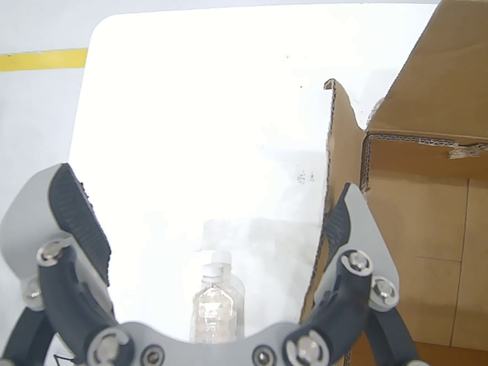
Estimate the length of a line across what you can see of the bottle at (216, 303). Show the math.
Physical size ~ 5.8 cm
Opposite edges: (192, 303), (233, 303)
Size in the image = 233 - 192 = 41 px
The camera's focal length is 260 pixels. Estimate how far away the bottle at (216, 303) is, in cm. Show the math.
Depth = focal length * physical size / size in the image = 260 * 5.8 / 41 = 36.8 cm
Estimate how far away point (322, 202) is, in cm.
37.5
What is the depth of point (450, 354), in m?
0.297
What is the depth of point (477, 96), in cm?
16.5
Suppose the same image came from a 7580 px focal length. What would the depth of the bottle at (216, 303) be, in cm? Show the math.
Depth = focal length * physical size / size in the image = 7580 * 5.8 / 41 = 1072.3 cm
